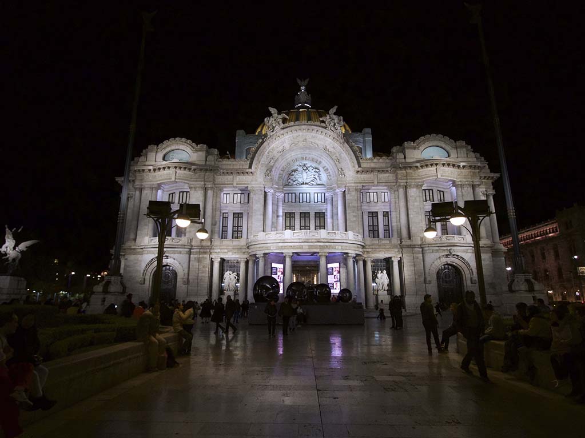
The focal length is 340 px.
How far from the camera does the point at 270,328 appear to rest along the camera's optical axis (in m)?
15.9

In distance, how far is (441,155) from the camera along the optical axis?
131ft

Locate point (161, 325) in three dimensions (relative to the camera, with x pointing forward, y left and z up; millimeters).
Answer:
(13435, 5156, -4186)

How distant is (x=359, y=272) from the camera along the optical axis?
3500 cm

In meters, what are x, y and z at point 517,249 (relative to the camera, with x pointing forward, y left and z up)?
(24.00, -15.82, -2.17)

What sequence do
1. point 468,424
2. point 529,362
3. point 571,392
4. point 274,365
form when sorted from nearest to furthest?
1. point 468,424
2. point 571,392
3. point 529,362
4. point 274,365

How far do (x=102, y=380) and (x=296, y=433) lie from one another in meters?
4.60

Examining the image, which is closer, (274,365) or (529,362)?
(529,362)

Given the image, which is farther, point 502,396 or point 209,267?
point 209,267

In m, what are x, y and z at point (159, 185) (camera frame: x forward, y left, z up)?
(40.20, 15.70, 3.92)

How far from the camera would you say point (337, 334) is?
1669cm

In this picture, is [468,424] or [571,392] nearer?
[468,424]

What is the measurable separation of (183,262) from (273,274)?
1014cm

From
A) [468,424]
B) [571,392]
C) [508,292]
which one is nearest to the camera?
[468,424]

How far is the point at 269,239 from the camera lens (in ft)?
109

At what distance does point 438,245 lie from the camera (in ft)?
117

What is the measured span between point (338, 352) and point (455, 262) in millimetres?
29287

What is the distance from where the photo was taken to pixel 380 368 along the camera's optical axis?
8.88 m

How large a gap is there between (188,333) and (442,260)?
31.6 metres

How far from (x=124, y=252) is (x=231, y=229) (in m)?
11.8

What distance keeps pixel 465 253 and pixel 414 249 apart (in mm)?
5180

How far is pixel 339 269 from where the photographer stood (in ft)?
119

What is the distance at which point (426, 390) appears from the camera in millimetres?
6823
